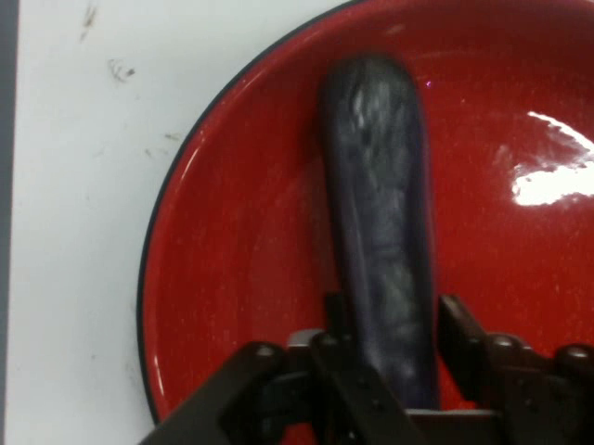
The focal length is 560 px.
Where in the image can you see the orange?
no orange in view
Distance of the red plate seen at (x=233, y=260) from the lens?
0.241 m
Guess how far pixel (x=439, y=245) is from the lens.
0.235 m
